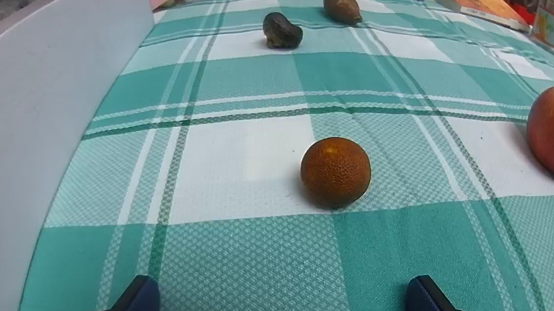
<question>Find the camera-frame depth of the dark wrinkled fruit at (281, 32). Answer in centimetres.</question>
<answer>Maybe 24.1 cm.</answer>
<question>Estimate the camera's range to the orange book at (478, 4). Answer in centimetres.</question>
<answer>Roughly 42.8 cm from the viewpoint.</answer>
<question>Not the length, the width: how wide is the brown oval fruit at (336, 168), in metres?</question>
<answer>Just about 0.031 m.</answer>
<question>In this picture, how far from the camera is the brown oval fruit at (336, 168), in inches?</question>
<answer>It's 4.9 in away.</answer>
